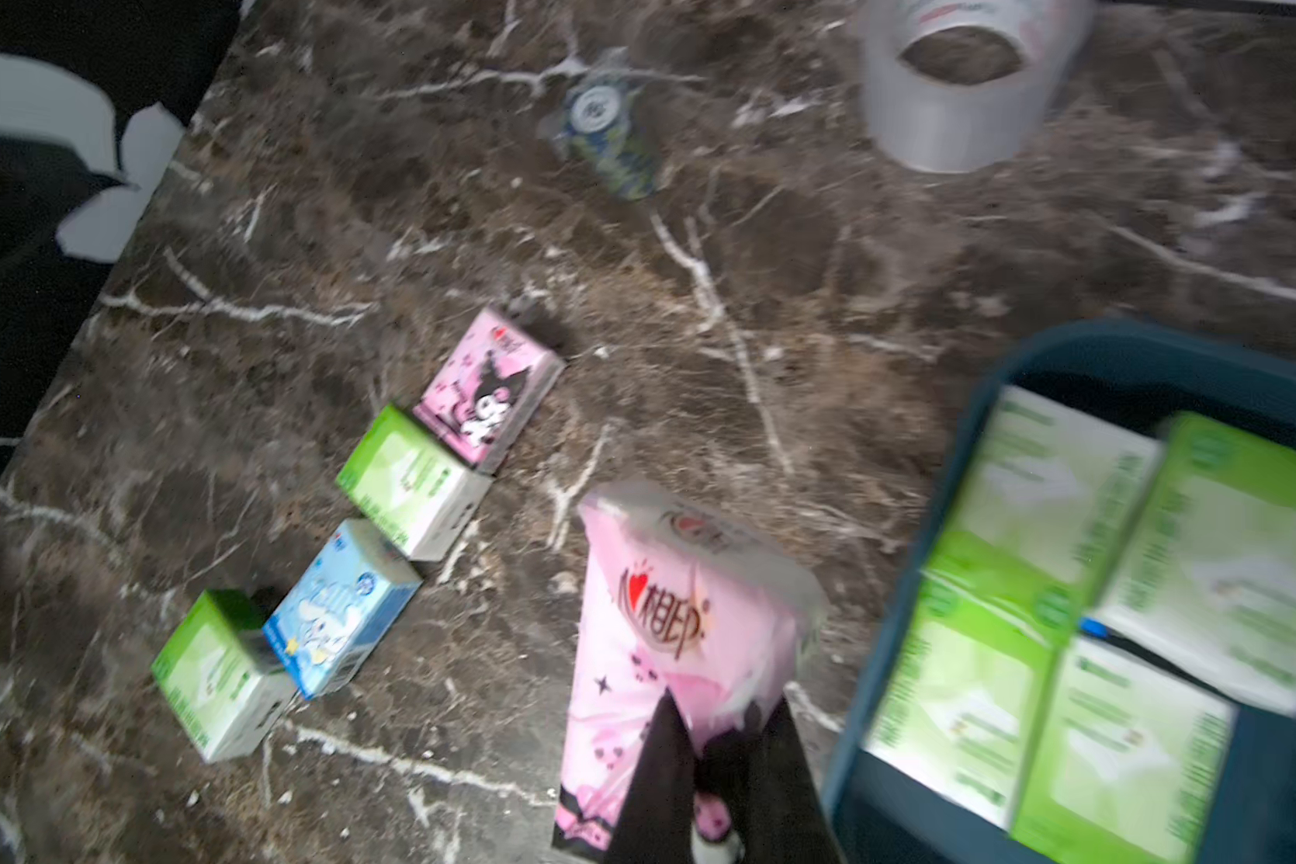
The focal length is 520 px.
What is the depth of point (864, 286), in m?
0.28
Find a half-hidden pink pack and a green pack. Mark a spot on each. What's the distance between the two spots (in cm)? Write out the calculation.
Half-hidden pink pack: pixel (702, 611), depth ≈ 8.7 cm
Green pack: pixel (1245, 553), depth ≈ 16.5 cm
Offset in the image plane ≈ 17.1 cm
Depth offset = 16.5 - 8.7 = 7.8 cm
Straight-line distance = √(offset in the image plane² + depth offset²) = √(17.1² + 7.8²) = 18.8 cm
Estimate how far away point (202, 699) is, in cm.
28.8
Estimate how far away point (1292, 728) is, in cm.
19.6
